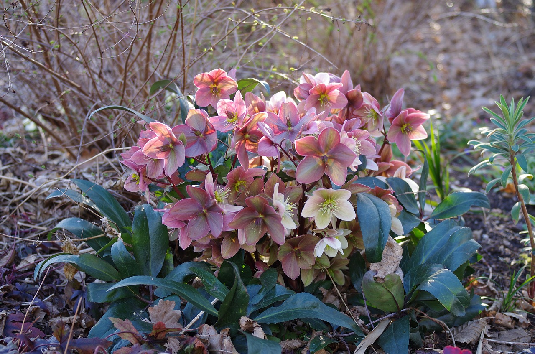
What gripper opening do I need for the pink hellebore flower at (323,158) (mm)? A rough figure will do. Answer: Roughly 69 mm
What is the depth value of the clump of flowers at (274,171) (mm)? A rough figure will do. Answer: Roughly 821 mm
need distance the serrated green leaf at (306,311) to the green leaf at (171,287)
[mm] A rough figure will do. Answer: Roughly 176 mm
